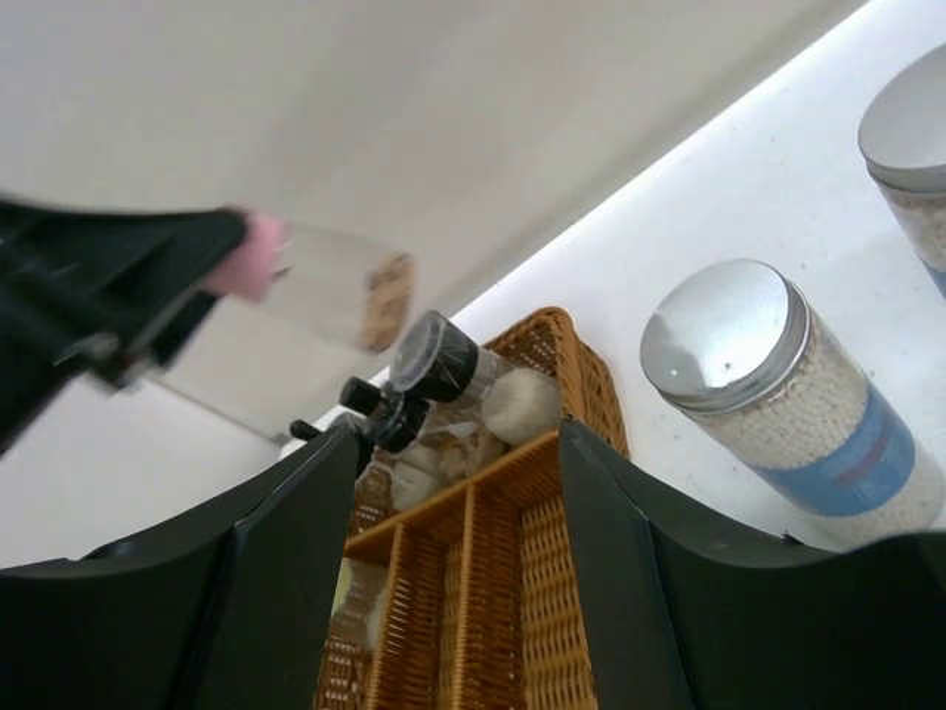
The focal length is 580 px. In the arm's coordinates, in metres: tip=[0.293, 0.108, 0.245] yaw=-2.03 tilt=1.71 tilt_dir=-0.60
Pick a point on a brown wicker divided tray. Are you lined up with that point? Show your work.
Brown wicker divided tray: pixel (484, 629)
Where the gripper would land if lowered straight down: (855, 683)
Error right in the image ≈ -0.175 m
Error up in the image ≈ 0.072 m
Image right, in the arm's axes = (cos(yaw), sin(yaw)) = (cos(-2.03), sin(-2.03)) = (-0.443, -0.896)
Image up, in the arm's axes = (-sin(yaw), cos(yaw)) = (0.896, -0.443)
Move = error right × image right + error up × image up = -0.175 × (-0.443, -0.896) + 0.072 × (0.896, -0.443) = (0.142, 0.125) m
Target = tip + move = (0.293, 0.108) + (0.142, 0.125) = (0.435, 0.233) m
Distance to move = √(0.142² + 0.125²) = 0.189 m
Lined up (within 0.02 m)? 0.189 ≥ 0.02, so no
